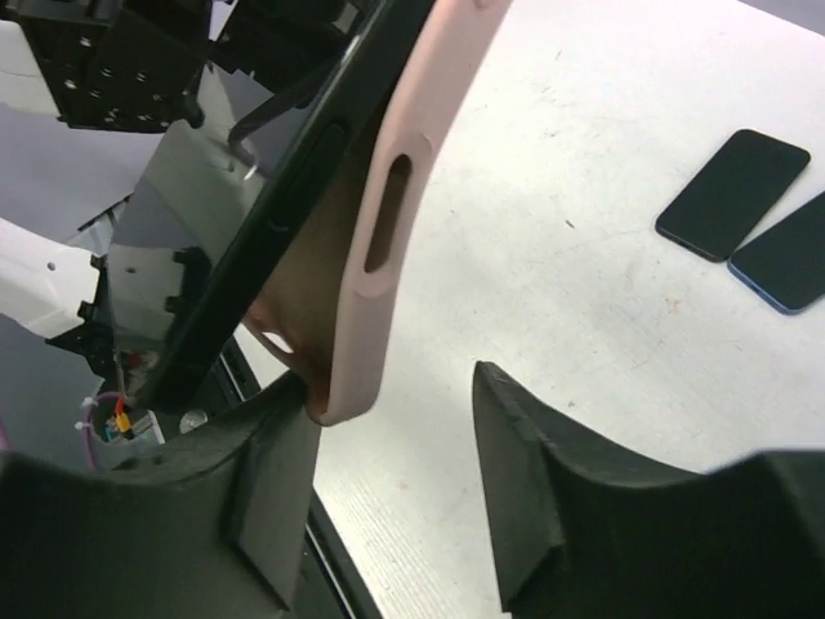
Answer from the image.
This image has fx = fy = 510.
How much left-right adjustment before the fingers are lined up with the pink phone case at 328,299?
11 mm left, roughly.
